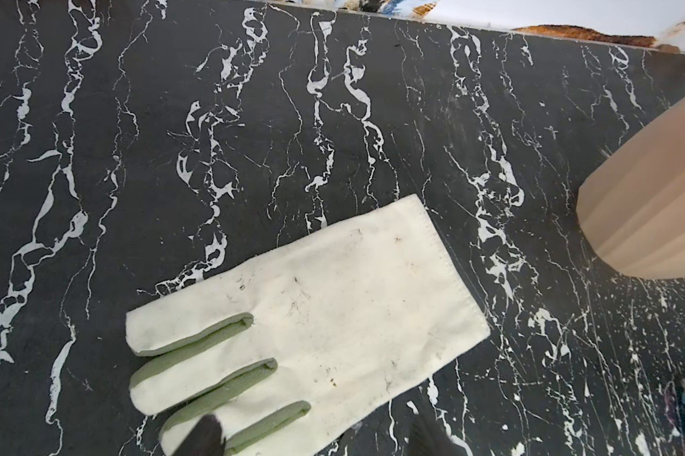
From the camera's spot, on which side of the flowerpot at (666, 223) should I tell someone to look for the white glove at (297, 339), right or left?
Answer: Left.
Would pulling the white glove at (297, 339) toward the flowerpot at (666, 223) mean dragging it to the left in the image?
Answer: No.
